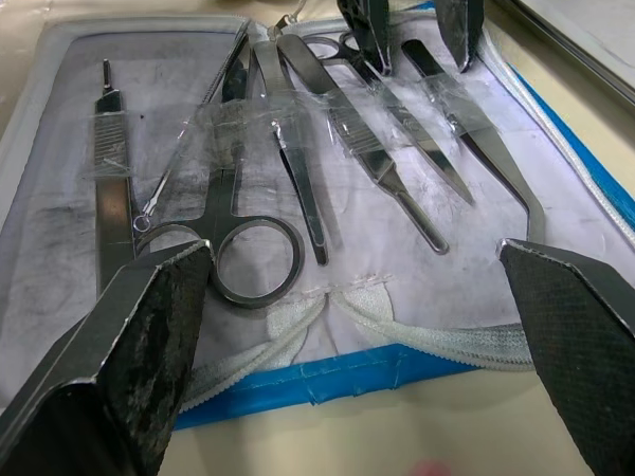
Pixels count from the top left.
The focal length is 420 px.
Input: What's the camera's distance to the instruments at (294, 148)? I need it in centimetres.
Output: 12.5
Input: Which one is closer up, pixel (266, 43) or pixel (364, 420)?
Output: pixel (364, 420)
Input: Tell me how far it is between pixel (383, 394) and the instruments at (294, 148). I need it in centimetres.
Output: 7.4
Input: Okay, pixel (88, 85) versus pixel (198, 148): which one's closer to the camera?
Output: pixel (198, 148)
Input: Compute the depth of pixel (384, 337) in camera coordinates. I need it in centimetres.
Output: 9.1
